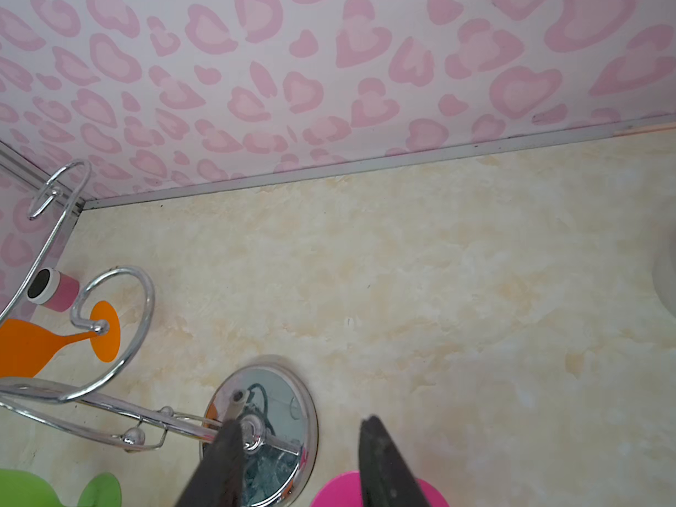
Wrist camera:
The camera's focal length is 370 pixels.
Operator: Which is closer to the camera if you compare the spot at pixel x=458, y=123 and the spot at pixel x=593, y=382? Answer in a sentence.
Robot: Of the spot at pixel x=458, y=123 and the spot at pixel x=593, y=382, the shallower in depth is the spot at pixel x=593, y=382.
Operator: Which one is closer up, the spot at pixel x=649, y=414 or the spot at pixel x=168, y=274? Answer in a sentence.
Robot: Comparing the spot at pixel x=649, y=414 and the spot at pixel x=168, y=274, the smaller distance from the camera belongs to the spot at pixel x=649, y=414.
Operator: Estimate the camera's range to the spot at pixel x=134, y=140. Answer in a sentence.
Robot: The camera is separated from the spot at pixel x=134, y=140 by 60.3 centimeters.
